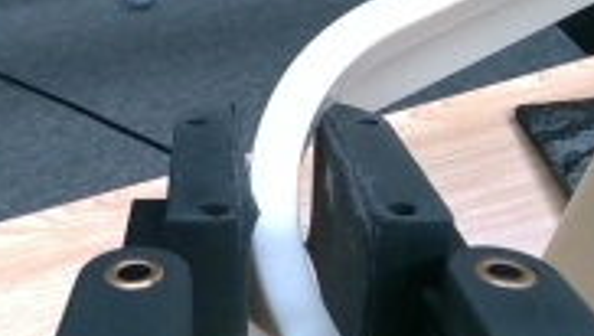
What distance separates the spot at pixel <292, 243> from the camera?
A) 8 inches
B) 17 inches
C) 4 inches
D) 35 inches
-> C
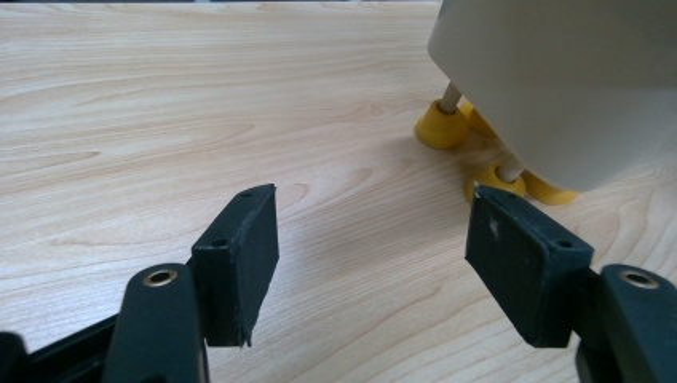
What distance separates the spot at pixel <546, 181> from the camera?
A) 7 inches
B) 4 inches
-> A
